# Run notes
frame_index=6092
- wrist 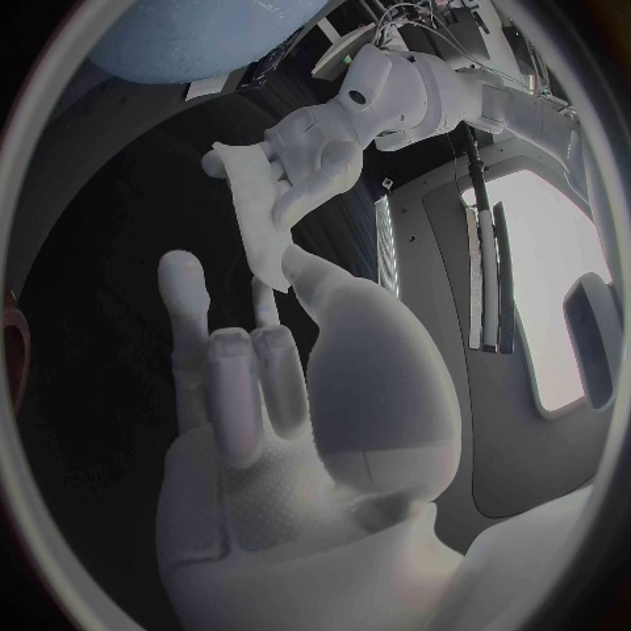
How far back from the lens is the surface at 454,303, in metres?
1.20 meters.

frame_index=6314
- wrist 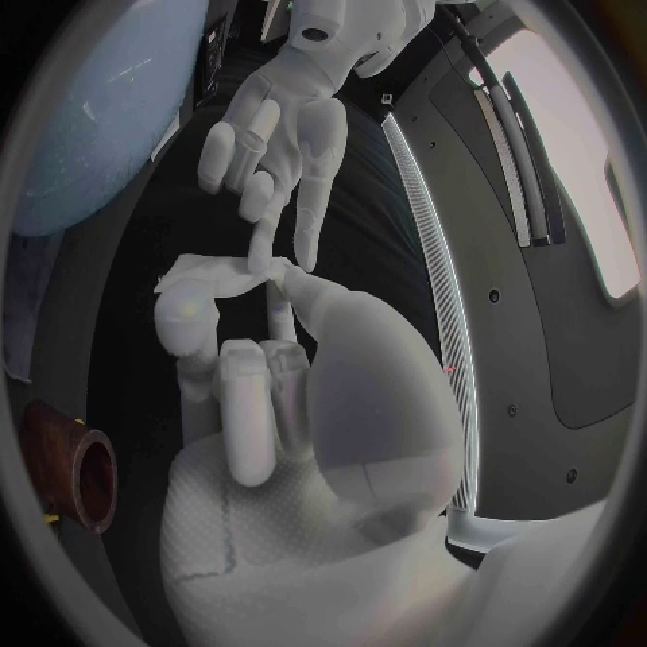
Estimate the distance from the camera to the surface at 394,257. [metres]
1.04 meters.

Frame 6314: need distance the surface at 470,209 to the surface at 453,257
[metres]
0.35 meters.

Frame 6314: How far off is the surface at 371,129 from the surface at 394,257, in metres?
1.61 meters.

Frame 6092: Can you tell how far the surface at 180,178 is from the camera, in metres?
0.44 meters.

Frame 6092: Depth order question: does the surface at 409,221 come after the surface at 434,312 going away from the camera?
Yes.

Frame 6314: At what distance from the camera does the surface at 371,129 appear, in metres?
1.62 meters.

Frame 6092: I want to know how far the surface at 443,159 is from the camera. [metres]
1.84 meters.

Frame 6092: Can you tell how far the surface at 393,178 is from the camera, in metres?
2.30 meters.

